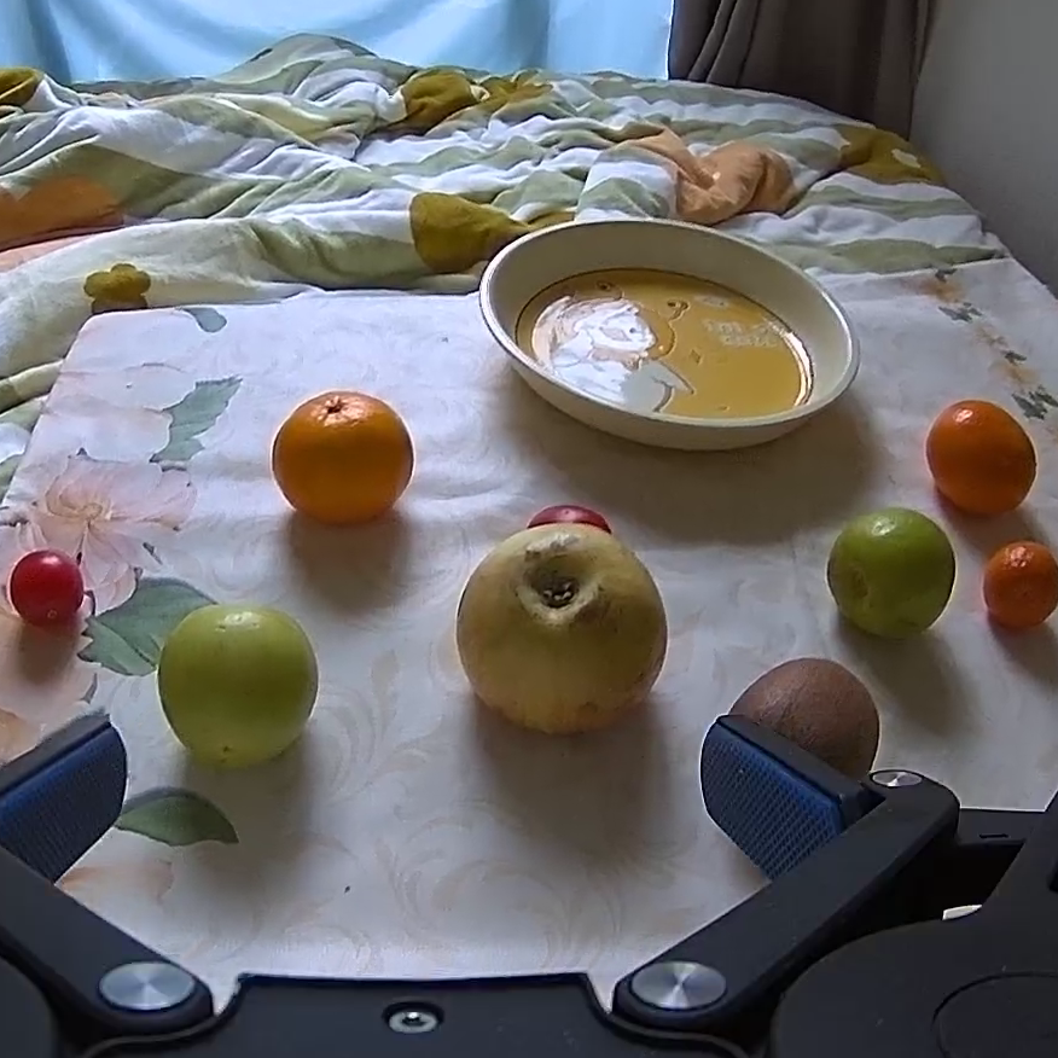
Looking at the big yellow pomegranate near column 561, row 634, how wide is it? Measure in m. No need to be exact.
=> 0.07 m
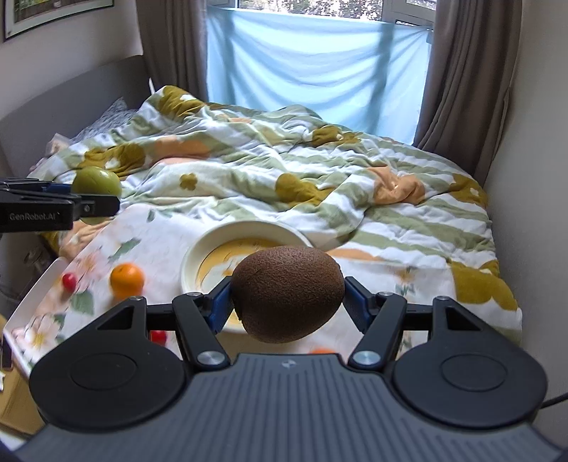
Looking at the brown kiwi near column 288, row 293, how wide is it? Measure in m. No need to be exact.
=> 0.05 m
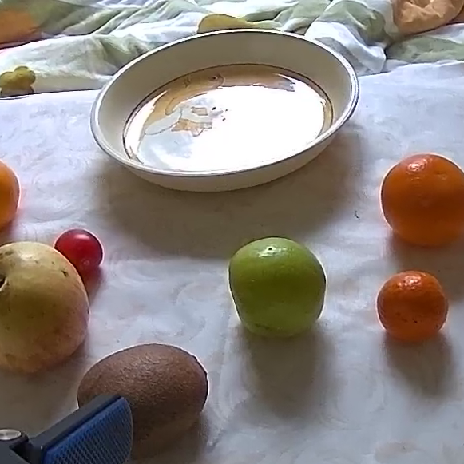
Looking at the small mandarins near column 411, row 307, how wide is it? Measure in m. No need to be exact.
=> 0.04 m
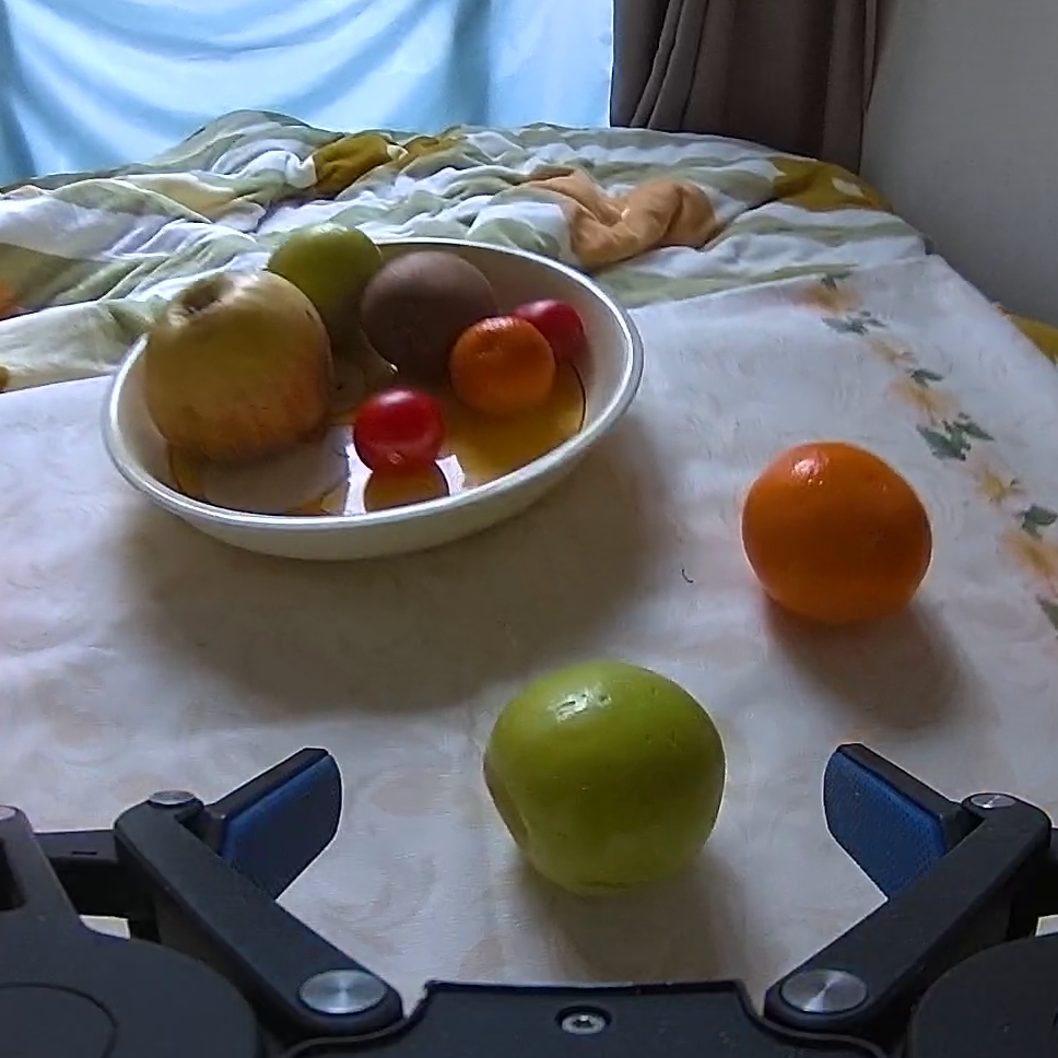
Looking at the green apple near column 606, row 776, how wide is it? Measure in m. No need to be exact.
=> 0.05 m
